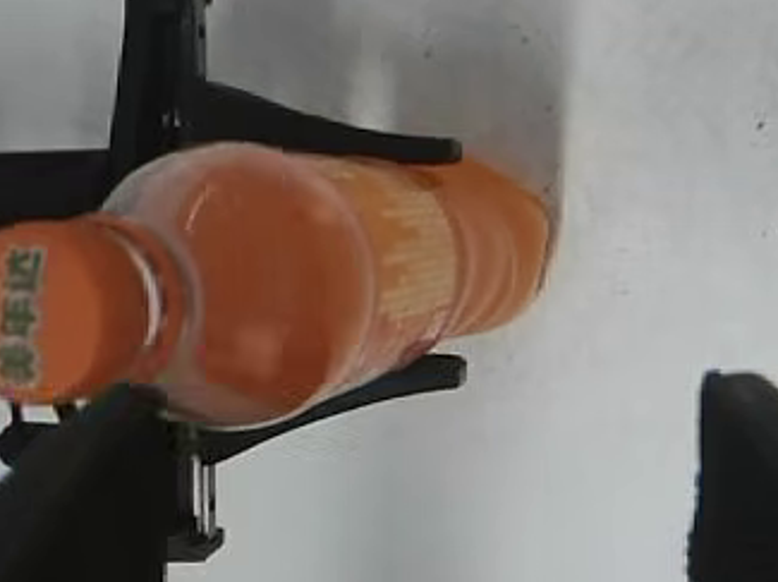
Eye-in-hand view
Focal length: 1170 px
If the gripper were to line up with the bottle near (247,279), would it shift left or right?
left
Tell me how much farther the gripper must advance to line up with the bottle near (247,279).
8.8 cm
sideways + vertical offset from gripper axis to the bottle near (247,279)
3.1 cm to the left; 2.2 cm down
